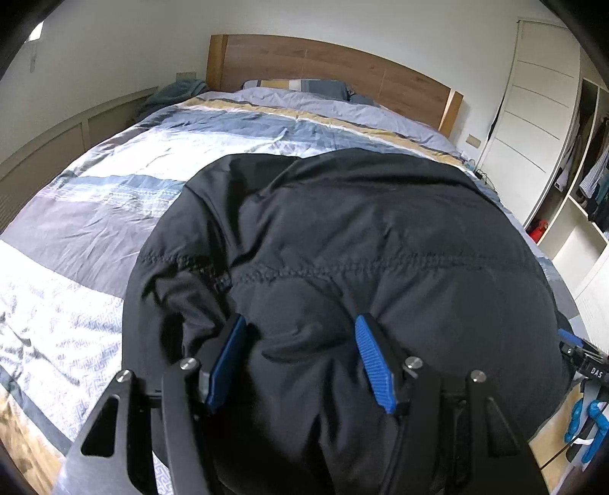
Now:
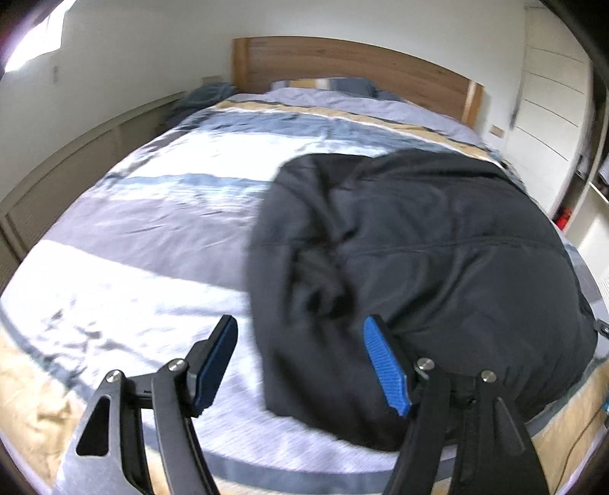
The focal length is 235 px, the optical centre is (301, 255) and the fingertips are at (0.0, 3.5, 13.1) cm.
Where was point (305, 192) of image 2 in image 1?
[210, 200]
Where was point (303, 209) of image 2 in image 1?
[202, 220]
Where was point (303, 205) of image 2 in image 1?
[204, 216]
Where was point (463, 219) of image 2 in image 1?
[396, 234]
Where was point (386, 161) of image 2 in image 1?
[316, 163]
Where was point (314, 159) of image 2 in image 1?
[233, 161]
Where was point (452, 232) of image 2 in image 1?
[377, 251]
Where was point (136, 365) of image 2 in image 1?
[55, 376]
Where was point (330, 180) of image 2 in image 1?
[248, 186]
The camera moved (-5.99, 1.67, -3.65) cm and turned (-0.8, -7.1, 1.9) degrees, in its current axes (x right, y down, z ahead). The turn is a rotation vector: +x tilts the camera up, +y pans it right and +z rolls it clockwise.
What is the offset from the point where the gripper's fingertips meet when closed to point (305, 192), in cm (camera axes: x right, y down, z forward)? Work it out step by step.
Same point in image 1: (210, 200)
Lens distortion: too large to triangulate
Estimated depth ≈ 22.3 cm
Right of the camera = (x - centre x) * depth / focal length = (305 - 301) * 22.3 / 235 = 0.4 cm
Down from the camera = (y - centre y) * depth / focal length = (192 - 255) * 22.3 / 235 = -6.0 cm
From the fingertips = (right, down, depth) - fingertips = (0.4, -6.0, 22.3) - (0.0, 3.5, 13.1) = (0.4, -9.5, 9.2) cm
Between the fingers? no
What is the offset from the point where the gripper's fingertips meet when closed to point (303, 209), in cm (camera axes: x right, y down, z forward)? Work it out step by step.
Same point in image 1: (202, 220)
Lens distortion: too large to triangulate
Estimated depth ≈ 20.7 cm
Right of the camera = (x - centre x) * depth / focal length = (303 - 301) * 20.7 / 235 = 0.2 cm
Down from the camera = (y - centre y) * depth / focal length = (209 - 255) * 20.7 / 235 = -4.1 cm
From the fingertips = (right, down, depth) - fingertips = (0.2, -4.1, 20.7) - (0.0, 3.5, 13.1) = (0.2, -7.6, 7.6) cm
Between the fingers? no
